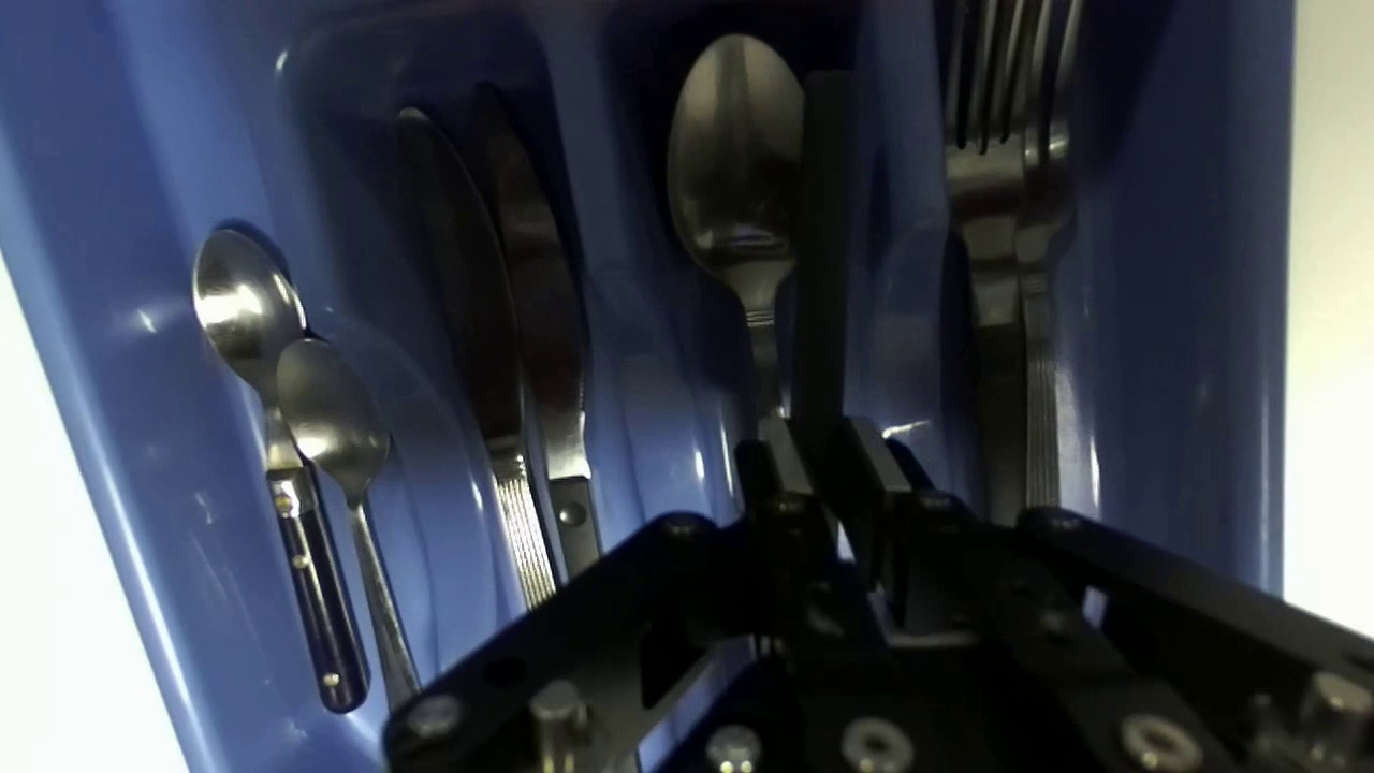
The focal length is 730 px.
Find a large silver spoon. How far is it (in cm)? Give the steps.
Position in the image: (250, 312)
Edges: (222, 230), (368, 679)
Span in the image = sqrt((368 - 222)^2 + (679 - 230)^2) = 472 px
True span: about 14.6 cm
Depth = focal length * true span / span in the image = 730 * 14.6 / 472 = 22.6 cm
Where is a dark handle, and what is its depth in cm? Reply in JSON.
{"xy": [307, 540], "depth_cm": 22.2}
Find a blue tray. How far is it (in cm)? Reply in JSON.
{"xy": [198, 111], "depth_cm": 20.2}
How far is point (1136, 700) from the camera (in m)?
0.075
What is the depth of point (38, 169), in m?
0.175
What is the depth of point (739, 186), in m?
0.175
